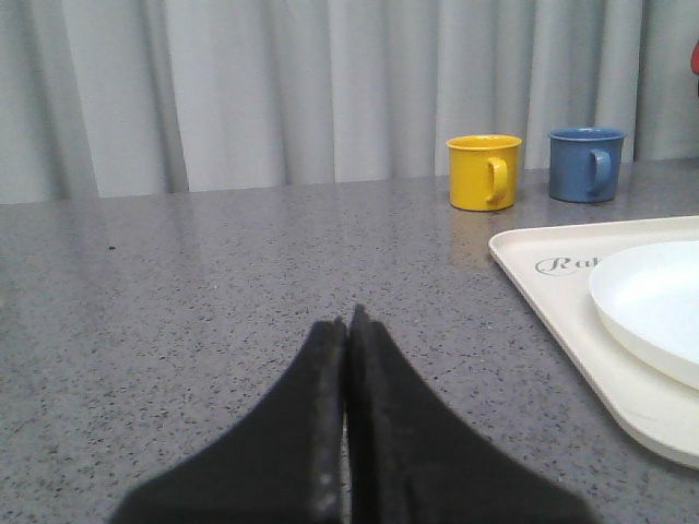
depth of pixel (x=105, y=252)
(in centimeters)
51.8 cm.
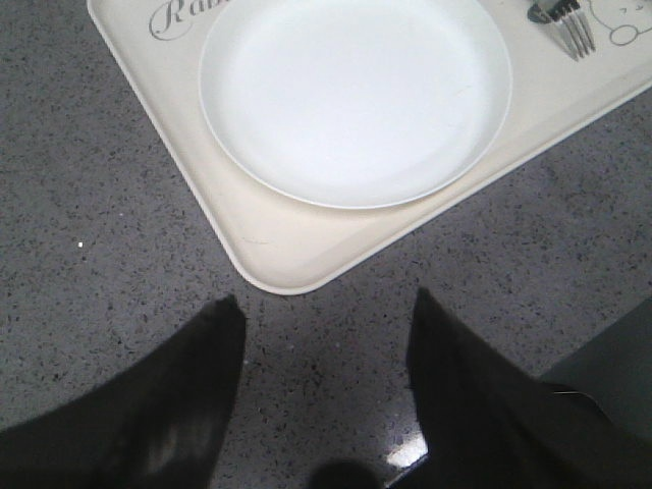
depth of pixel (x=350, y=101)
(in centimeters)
31.1 cm.
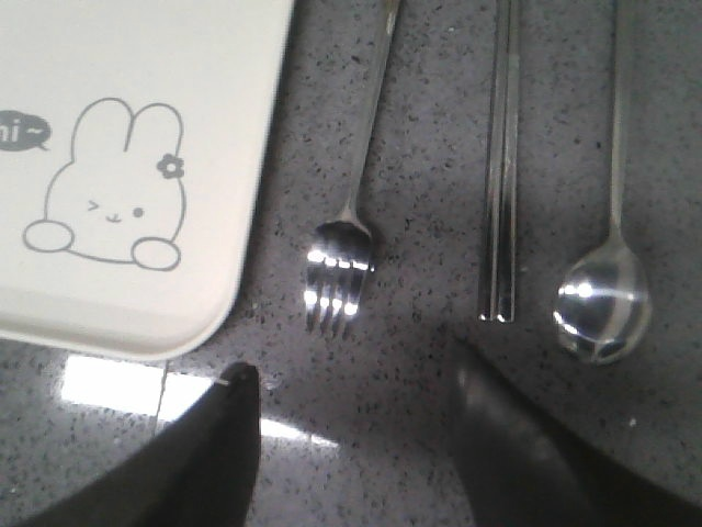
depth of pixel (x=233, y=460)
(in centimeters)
9.4 cm.
